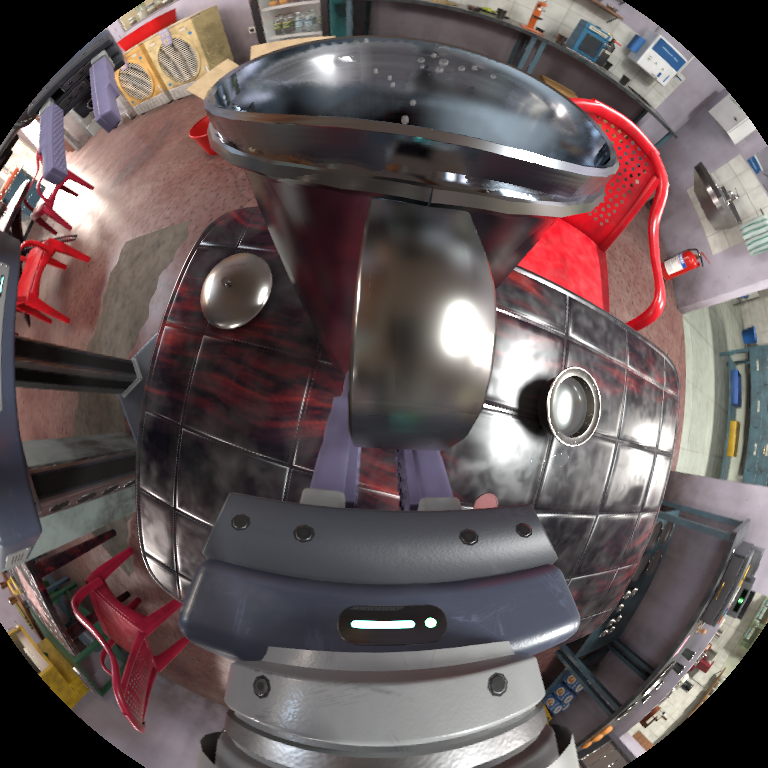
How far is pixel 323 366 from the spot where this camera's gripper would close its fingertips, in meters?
0.165

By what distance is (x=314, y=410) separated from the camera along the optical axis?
1.023 feet

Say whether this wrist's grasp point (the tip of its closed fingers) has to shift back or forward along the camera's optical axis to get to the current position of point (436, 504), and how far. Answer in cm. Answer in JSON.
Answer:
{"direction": "back", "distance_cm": 9.5}

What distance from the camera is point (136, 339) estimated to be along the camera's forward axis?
3.192ft

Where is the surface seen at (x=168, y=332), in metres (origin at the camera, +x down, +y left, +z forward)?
(-0.075, 0.312, 0.304)

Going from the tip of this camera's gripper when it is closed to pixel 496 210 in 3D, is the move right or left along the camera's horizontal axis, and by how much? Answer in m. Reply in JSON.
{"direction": "right", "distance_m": 0.020}

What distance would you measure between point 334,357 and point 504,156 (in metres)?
0.150

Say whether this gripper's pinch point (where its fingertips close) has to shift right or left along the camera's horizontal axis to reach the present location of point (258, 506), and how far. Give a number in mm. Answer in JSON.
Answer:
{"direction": "left", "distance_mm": 26}

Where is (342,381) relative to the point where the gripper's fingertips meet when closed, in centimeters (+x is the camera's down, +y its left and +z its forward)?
(-0.2, 4.5, 14.8)

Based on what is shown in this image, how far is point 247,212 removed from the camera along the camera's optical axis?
0.324 m

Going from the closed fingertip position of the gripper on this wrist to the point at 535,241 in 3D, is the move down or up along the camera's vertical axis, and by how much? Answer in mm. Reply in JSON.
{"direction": "up", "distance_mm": 35}

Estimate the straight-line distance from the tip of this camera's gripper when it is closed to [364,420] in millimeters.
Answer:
134

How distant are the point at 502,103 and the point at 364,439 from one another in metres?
0.124

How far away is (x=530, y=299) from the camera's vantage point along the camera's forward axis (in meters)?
0.341

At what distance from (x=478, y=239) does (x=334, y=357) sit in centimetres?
13.9

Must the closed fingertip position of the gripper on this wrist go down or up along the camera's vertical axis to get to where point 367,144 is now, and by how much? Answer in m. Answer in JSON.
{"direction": "up", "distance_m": 0.028}

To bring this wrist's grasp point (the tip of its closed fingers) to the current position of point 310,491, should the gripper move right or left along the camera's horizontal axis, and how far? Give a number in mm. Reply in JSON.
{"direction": "left", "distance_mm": 17}

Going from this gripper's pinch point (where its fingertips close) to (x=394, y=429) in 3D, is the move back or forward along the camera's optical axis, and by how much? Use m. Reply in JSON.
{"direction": "back", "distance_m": 0.133}

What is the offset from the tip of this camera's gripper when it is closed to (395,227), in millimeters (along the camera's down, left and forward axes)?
(-20, -5, -135)

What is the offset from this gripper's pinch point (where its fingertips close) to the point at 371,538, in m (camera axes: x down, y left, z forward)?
(0.034, -0.001, -0.116)
